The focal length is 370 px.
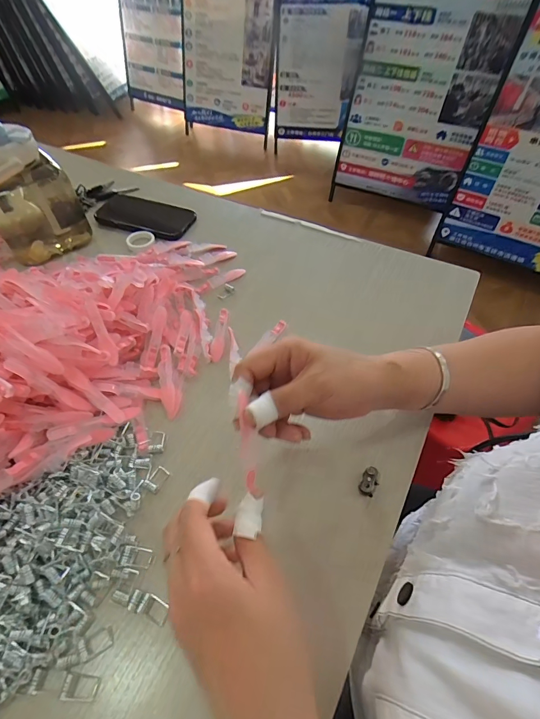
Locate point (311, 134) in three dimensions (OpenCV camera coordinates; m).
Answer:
(0.242, -1.323, 2.184)

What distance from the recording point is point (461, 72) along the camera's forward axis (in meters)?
1.420

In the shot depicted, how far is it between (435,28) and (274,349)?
1.711 metres

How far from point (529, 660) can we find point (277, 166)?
2.567 metres

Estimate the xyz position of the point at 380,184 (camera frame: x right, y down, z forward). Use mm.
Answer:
(515, -812, 1728)

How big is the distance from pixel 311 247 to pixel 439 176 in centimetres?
138.4

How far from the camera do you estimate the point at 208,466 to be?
34.8 cm

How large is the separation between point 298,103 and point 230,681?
2.559 metres

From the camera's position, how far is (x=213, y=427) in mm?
373

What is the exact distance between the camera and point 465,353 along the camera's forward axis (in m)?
0.334

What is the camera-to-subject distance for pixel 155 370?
0.401 m

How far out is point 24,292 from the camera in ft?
1.272

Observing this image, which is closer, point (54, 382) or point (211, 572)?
point (211, 572)

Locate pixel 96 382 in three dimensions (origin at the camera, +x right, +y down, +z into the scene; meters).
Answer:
(-0.172, 0.023, 0.369)

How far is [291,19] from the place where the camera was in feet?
6.619

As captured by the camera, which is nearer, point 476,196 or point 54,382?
point 54,382

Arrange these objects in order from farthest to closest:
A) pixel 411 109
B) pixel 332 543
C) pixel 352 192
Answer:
pixel 352 192
pixel 411 109
pixel 332 543

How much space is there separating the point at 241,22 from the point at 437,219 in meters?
1.719

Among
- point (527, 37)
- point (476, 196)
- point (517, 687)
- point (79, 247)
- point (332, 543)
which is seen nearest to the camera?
point (517, 687)

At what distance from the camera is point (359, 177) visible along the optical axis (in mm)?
1773

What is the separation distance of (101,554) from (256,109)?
258.8 centimetres

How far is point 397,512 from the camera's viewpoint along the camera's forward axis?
31.8 centimetres
